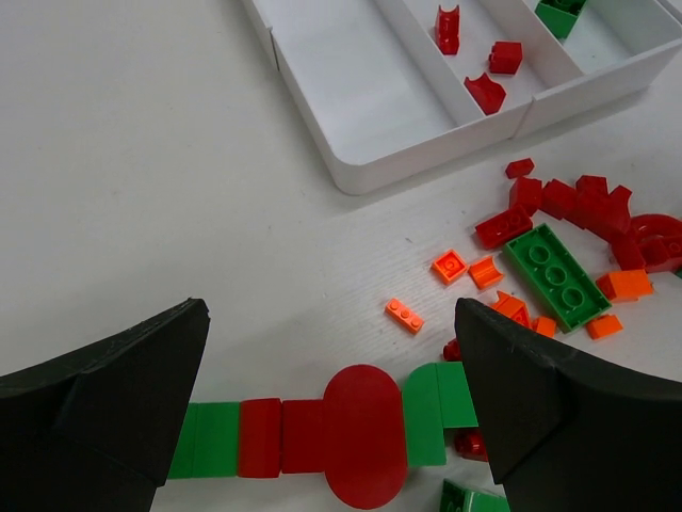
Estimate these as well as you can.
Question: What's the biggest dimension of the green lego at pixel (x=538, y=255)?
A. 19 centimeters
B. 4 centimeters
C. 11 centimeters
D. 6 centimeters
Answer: D.

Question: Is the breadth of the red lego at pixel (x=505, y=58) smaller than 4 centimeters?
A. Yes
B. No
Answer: A.

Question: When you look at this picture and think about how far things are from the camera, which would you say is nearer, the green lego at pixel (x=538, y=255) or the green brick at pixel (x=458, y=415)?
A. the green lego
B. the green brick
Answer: B.

